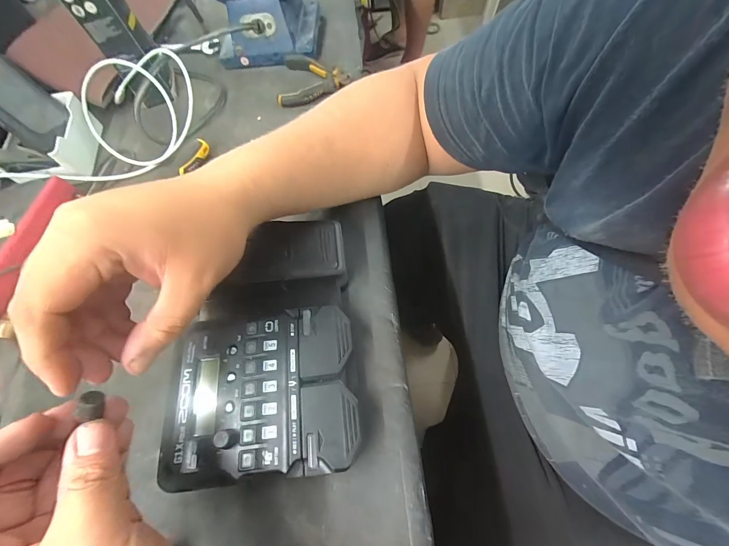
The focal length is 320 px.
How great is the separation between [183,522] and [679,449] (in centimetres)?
33.6

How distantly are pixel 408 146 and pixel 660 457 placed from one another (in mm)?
297

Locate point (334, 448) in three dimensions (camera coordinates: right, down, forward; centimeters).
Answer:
(-2.2, 12.7, 23.2)

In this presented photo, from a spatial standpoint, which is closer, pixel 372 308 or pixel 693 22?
pixel 693 22

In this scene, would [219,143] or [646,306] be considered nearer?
[646,306]

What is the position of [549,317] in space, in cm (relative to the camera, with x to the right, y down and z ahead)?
(18.2, 4.4, 31.6)

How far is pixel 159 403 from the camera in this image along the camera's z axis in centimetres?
28.2

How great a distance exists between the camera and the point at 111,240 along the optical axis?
159 millimetres

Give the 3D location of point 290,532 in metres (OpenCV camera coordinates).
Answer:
(-0.055, 0.193, 0.239)

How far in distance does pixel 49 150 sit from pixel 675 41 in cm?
55.1

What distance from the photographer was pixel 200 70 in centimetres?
47.7

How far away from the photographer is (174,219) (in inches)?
7.04

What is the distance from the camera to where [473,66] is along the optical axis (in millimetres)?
258

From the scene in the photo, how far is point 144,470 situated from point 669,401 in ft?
1.257

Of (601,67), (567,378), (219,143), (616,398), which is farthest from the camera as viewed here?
(219,143)

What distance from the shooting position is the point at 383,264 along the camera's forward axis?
328 mm

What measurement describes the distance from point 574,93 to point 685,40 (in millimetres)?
53

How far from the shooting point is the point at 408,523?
234mm

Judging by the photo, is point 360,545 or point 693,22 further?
point 360,545

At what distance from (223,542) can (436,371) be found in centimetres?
85.5

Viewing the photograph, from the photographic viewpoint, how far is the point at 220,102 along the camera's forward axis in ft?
1.500

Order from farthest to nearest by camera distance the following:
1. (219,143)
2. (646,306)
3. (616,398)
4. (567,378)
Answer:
1. (219,143)
2. (567,378)
3. (616,398)
4. (646,306)

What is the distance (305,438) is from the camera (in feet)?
0.768
